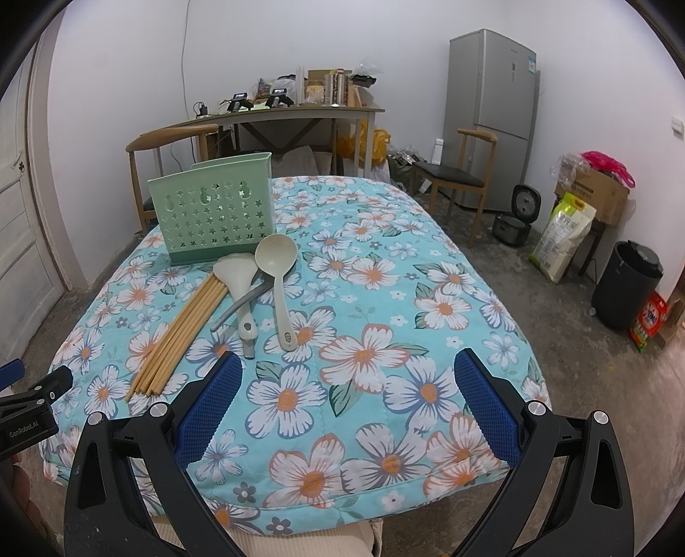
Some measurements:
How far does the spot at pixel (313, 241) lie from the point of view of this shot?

38.9cm

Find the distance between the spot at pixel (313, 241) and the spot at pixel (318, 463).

30.4cm

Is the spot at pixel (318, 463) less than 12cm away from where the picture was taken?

no

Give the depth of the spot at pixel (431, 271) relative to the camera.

33.3cm

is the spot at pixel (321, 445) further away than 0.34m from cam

no

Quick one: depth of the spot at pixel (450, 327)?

25.4cm

